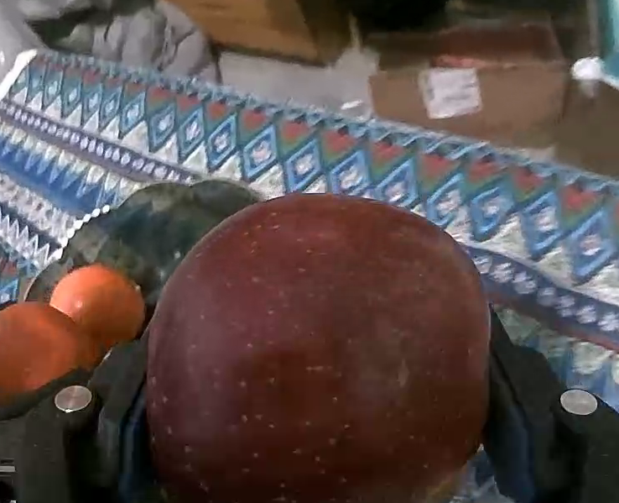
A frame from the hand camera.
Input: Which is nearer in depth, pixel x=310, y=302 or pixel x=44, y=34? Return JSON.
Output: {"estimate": "pixel x=310, y=302"}
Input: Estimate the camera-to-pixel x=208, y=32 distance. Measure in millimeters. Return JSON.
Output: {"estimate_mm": 915}
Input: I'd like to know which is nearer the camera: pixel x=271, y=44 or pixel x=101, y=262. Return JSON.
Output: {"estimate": "pixel x=101, y=262"}
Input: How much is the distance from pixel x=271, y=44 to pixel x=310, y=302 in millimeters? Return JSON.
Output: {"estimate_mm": 874}
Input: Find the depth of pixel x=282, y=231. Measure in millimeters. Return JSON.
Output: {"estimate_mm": 90}
